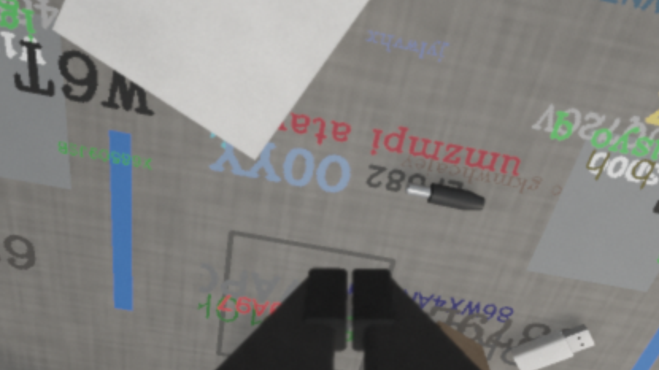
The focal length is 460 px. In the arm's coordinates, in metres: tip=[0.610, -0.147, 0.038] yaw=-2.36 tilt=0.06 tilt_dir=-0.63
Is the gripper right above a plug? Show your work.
Plug: pixel (447, 196)
Spot straight below the gripper: (353, 131)
Offset right in the image ≈ 0.040 m
Offset up in the image ≈ -0.026 m
Image right, in the arm's axes = (cos(yaw), sin(yaw)) = (cos(-2.36), sin(-2.36)) = (-0.710, -0.704)
Image up, in the arm's axes = (-sin(yaw), cos(yaw)) = (0.704, -0.710)
Move = offset right · image right + offset up · image up = 0.040 · (-0.710, -0.704) + (-0.026) · (0.704, -0.710) = (-0.047, -0.010) m
Target = tip + move = (0.610, -0.147) + (-0.047, -0.010) = (0.563, -0.157) m
Distance to move = √((-0.047)² + (-0.010)²) = 0.048 m
Lined up (within 0.02 m)? 0.048 ≥ 0.02, so no
